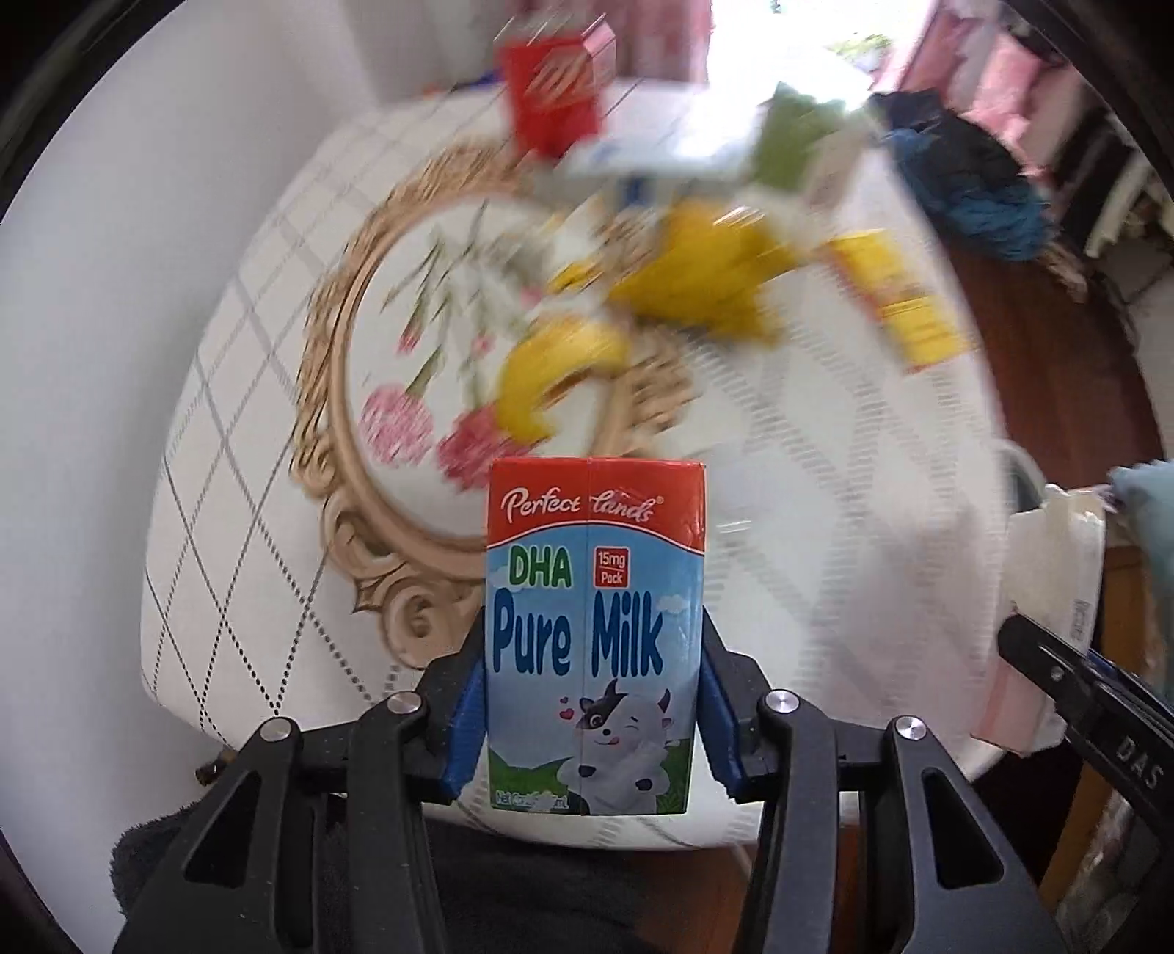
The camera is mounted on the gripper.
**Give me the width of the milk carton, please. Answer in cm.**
about 4.6 centimetres

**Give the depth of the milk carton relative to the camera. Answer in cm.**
about 9.4 centimetres

